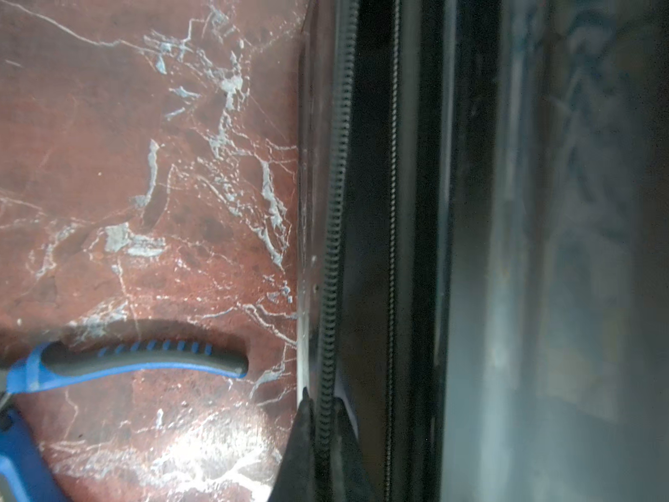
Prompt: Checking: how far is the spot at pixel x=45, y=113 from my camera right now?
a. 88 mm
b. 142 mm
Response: b.

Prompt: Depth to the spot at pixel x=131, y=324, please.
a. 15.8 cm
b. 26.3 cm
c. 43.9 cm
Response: a.

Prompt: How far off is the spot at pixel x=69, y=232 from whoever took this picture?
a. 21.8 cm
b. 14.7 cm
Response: b.

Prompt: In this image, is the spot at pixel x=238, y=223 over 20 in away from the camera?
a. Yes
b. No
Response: b.

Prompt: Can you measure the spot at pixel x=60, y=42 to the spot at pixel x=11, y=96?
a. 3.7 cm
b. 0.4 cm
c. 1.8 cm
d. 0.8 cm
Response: a.

